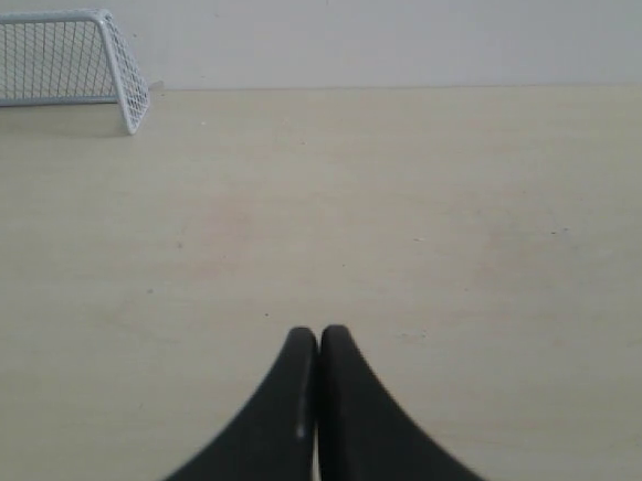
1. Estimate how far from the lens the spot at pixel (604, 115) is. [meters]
0.579 meters
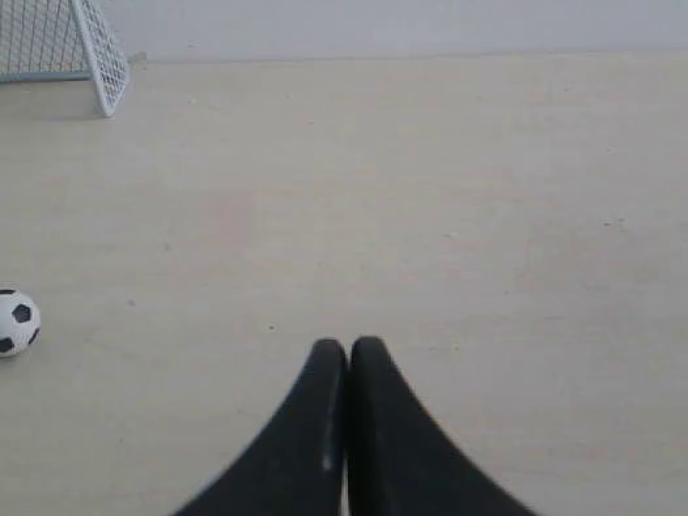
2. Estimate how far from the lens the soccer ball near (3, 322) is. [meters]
0.336 meters
